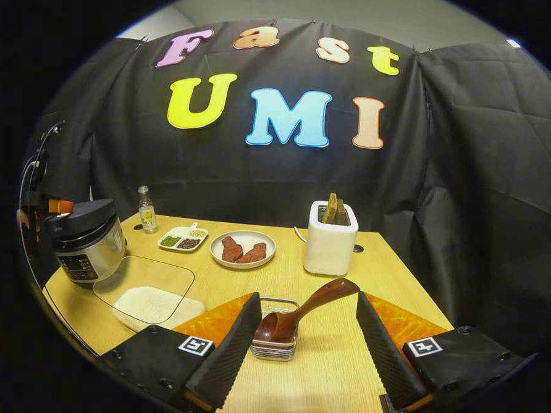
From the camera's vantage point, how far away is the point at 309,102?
77.1 centimetres

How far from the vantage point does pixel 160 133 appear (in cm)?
78.0

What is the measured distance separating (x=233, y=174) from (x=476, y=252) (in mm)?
1060

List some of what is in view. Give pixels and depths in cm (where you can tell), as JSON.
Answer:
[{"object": "table", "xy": [315, 383]}, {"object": "single chopstick holder", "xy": [274, 349], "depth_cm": 22.0}]

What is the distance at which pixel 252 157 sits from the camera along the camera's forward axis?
84.6 centimetres

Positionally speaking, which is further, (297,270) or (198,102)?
(198,102)

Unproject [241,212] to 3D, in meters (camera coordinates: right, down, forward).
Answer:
(-0.159, 0.032, 0.921)

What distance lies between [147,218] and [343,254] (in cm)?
69.6

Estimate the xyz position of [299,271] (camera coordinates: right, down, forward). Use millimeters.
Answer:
(59, 200, 506)

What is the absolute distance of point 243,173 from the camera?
2.844ft

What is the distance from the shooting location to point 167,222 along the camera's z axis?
0.805 metres

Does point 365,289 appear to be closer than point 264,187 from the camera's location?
Yes

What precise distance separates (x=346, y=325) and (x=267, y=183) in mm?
709

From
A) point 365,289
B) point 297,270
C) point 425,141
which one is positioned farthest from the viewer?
point 425,141

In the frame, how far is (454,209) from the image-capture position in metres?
0.557

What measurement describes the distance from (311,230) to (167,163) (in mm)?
777

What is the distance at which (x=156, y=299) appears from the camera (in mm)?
348

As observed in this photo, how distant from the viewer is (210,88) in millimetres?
728
